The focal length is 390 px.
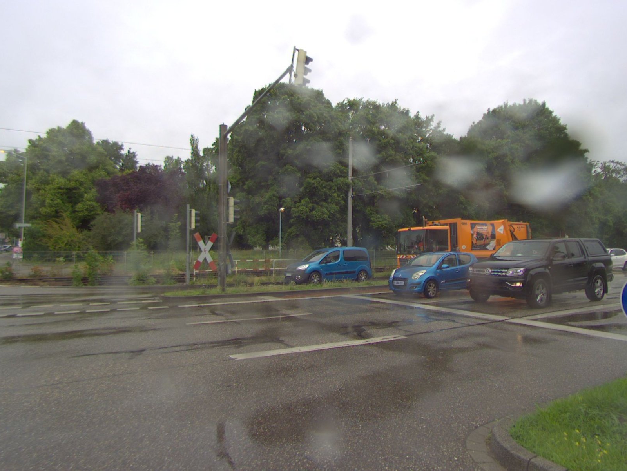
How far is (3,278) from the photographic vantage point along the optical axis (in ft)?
57.5

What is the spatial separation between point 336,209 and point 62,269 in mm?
20813

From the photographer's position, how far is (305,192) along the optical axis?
3421cm

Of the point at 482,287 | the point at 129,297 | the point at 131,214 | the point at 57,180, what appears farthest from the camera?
the point at 57,180

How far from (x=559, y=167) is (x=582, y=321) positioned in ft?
179

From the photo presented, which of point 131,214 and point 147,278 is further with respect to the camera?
point 131,214

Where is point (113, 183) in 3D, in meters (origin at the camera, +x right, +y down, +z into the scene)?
(-19.50, -4.86, 37.53)

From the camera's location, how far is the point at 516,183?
162 feet

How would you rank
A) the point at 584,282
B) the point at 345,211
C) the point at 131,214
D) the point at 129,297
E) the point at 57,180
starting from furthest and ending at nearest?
the point at 57,180 > the point at 345,211 > the point at 131,214 > the point at 129,297 > the point at 584,282

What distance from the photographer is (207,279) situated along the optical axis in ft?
57.1

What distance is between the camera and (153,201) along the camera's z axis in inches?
1398

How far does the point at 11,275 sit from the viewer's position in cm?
1947

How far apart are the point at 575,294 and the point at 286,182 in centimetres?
3343

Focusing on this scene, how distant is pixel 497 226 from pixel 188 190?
25403 mm

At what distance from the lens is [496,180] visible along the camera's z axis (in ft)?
158

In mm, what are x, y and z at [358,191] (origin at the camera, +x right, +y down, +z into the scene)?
(4857, -4547, 41450)

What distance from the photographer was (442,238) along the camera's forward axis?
20.6m

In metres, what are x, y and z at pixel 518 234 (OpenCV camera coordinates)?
(12.97, -0.07, 24.54)

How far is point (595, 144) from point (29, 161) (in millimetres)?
54345

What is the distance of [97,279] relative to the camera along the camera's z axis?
1610 cm

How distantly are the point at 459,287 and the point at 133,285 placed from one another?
12.7 metres

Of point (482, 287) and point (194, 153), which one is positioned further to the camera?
point (194, 153)

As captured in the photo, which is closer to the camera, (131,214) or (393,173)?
(131,214)
